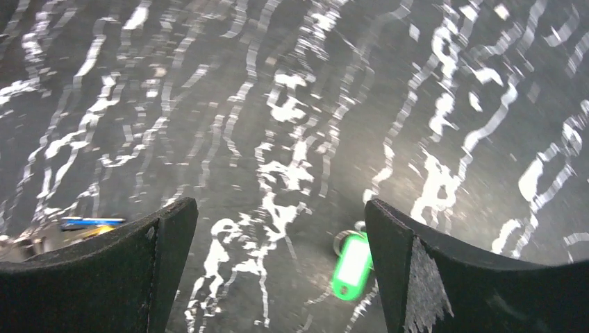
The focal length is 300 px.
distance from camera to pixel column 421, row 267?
0.085 meters
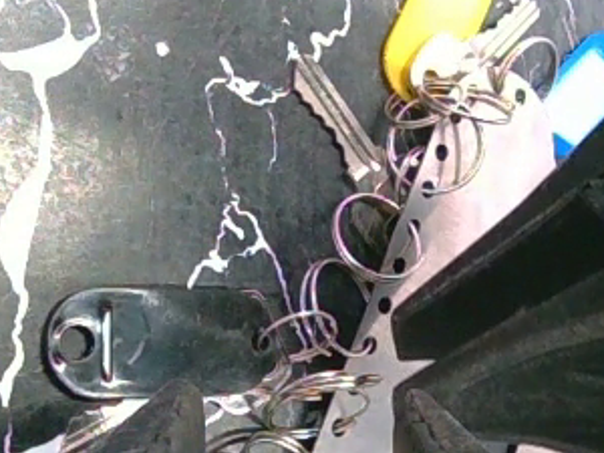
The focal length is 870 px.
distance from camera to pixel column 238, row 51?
0.192 meters
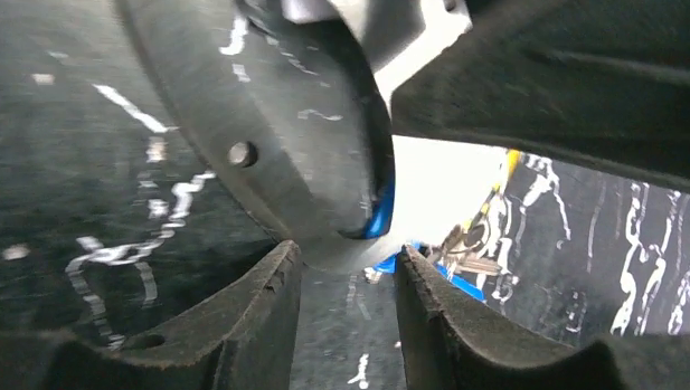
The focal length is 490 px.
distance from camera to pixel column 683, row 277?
0.372 meters
